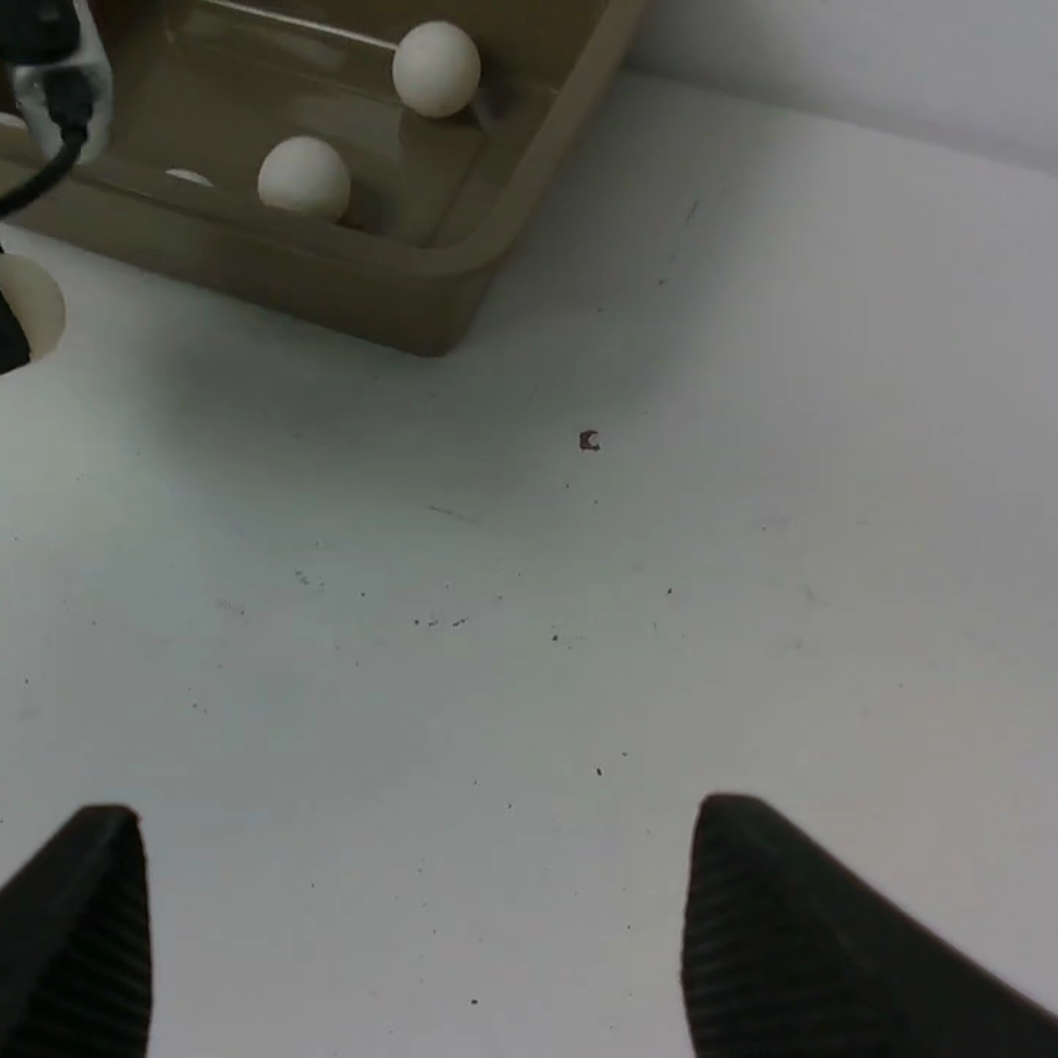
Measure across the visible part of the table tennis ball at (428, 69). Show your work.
True size ≈ 3.9 cm
Opposite edges: (393, 69), (479, 69)
Size in the image = 479 - 393 = 86 px
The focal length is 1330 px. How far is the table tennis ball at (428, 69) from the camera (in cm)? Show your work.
Distance from the camera = focal length * true size / size in the image = 1330 * 3.9 / 86 = 60.3 cm
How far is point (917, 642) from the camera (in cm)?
47.7
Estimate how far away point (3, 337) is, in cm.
45.2
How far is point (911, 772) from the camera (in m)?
0.453
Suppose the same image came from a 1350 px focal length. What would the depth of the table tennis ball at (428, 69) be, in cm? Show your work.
Distance from the camera = focal length * true size / size in the image = 1350 * 3.9 / 86 = 61.2 cm
